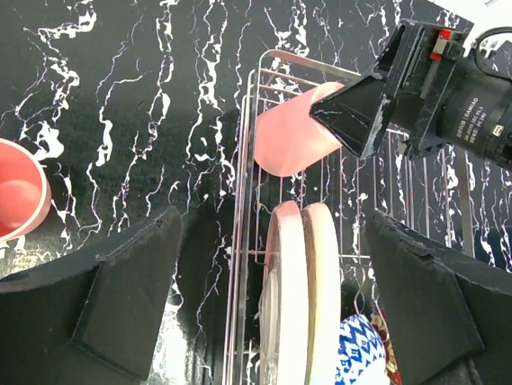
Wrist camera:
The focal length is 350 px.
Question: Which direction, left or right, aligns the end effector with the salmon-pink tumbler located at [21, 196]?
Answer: left

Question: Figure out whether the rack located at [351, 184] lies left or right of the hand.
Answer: right

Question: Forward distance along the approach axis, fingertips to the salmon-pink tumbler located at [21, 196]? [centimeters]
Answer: 11.9

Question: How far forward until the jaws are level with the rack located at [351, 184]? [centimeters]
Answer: 24.2

